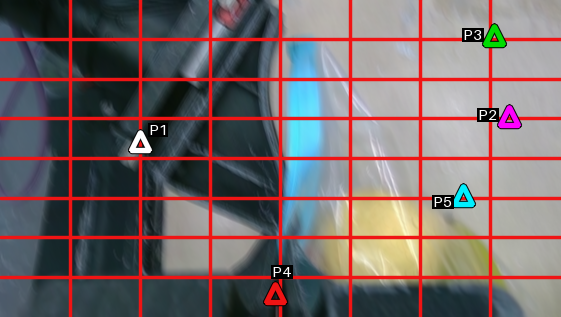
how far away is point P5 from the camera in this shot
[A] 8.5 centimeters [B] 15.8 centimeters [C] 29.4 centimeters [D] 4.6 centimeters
[C]
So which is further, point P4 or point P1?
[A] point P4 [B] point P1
[B]
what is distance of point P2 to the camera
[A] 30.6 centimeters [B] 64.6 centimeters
[A]
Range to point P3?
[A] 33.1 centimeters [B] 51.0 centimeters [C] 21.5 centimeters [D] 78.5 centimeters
[A]
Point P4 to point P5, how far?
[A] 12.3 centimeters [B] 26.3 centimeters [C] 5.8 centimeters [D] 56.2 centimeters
[B]
